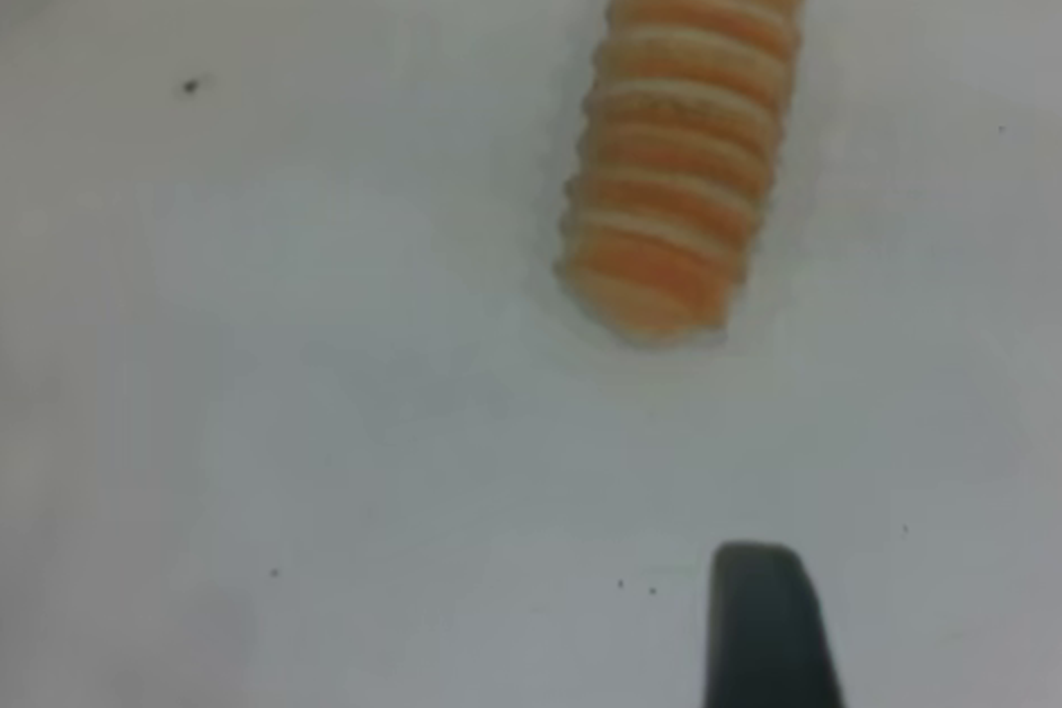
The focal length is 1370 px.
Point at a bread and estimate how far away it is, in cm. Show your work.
Position in the image: (684, 116)
Opposite edges: (585, 103), (782, 144)
Span in the image = sqrt((782 - 585)^2 + (144 - 103)^2) = 201 px
Physical span ≈ 6.3 cm
Depth = focal length * physical span / span in the image = 1370 * 6.3 / 201 = 42.9 cm
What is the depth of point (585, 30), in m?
0.482
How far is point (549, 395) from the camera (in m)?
0.439
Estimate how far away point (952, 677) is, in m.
0.403
